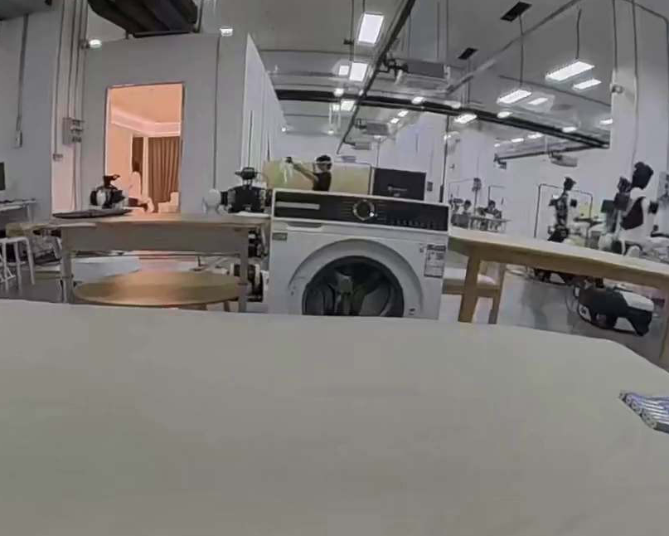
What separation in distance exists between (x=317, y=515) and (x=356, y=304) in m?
1.260

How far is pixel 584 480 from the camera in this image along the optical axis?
1.431 feet

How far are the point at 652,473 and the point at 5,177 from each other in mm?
6830

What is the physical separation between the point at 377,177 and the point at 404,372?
286.97 inches

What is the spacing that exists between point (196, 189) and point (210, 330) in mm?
5707

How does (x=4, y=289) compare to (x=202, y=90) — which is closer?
(x=4, y=289)

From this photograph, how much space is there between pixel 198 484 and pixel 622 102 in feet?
24.253

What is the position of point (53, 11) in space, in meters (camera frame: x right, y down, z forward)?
(-3.463, -3.607, 4.986)

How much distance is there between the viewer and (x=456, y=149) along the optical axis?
7.994m

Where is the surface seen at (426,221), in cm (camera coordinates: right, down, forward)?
(29.8, -15.4, 152.8)

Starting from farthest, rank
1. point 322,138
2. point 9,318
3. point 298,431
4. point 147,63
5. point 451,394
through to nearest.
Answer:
point 322,138, point 147,63, point 9,318, point 451,394, point 298,431

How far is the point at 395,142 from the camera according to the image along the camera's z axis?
8082 millimetres

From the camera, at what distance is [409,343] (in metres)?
0.880

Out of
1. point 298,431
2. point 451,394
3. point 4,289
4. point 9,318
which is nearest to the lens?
point 298,431

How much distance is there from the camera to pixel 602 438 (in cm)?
54.0

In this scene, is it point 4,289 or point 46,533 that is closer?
point 46,533

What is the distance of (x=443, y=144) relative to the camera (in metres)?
8.010

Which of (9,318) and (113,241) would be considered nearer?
(9,318)

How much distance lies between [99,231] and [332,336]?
111.9cm

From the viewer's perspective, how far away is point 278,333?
89.4cm

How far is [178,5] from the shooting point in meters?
5.210

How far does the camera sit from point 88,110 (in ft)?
19.387

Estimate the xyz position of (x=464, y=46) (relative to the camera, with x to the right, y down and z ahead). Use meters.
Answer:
(2.640, -4.480, 8.780)
